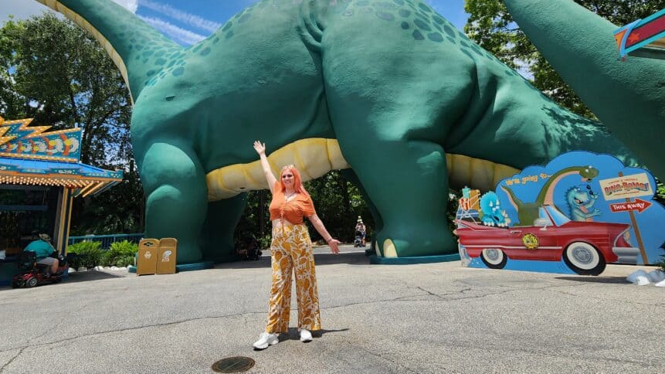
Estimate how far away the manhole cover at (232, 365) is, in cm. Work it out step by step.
Edge pixels: (211, 367), (255, 362)
True span: about 23.1 cm
Span in the image = sqrt((255 - 211)^2 + (367 - 362)^2) = 44 px
Focal length: about 420 px
Depth = focal length * true span / span in the image = 420 * 23.1 / 44 = 220.5 cm
